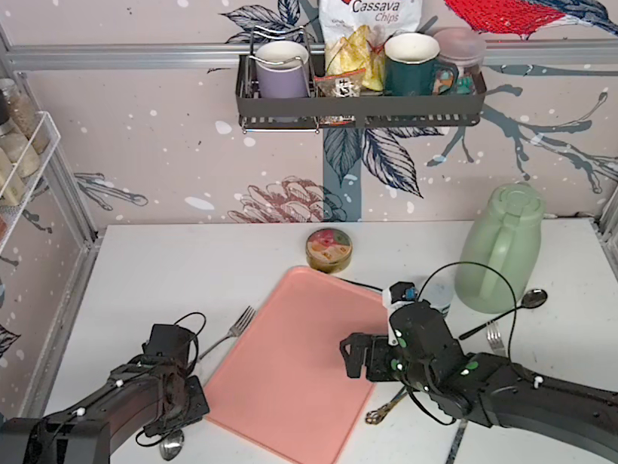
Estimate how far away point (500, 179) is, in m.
1.225
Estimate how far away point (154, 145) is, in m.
1.126
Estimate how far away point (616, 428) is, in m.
0.496
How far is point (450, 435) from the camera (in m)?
0.919
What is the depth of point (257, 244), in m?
1.219
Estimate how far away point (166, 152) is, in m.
1.137
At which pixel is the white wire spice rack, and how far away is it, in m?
(52, 130), 0.935 m
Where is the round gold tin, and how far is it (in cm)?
(329, 250), 115.2 cm
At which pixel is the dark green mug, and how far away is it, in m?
(414, 64), 0.809 m
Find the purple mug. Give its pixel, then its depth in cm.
(282, 69), 82.1 cm
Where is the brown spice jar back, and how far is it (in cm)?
(22, 110), 86.3 cm
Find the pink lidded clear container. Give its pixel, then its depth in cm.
(467, 54), 85.1 cm
